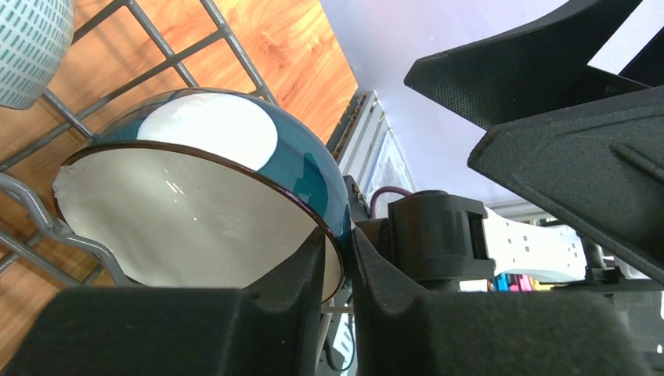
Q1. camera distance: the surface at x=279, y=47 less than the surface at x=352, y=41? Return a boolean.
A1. True

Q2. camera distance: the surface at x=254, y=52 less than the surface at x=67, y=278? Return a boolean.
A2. False

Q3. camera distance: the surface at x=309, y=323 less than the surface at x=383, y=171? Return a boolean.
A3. True

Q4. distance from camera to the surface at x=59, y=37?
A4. 10.4 cm

